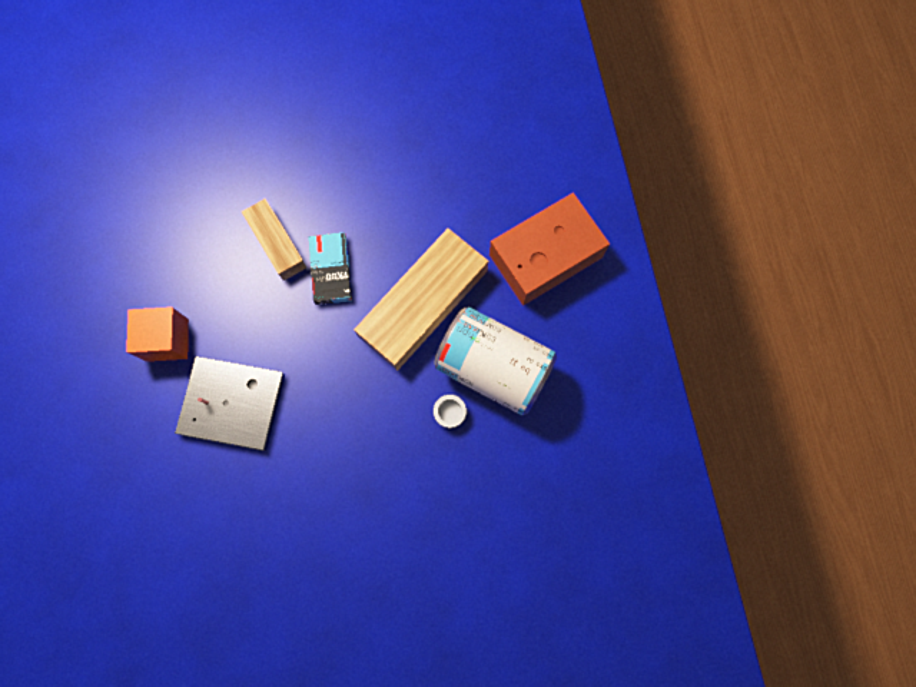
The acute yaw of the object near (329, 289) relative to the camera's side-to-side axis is 83°.
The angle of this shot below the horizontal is 76°.
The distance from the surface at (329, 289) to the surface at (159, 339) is 7.2 inches.
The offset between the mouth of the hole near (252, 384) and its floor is 0.4 inches.
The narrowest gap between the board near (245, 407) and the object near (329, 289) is 3.3 inches.
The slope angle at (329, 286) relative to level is 0°.
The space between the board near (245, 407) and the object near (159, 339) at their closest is 0.5 inches.
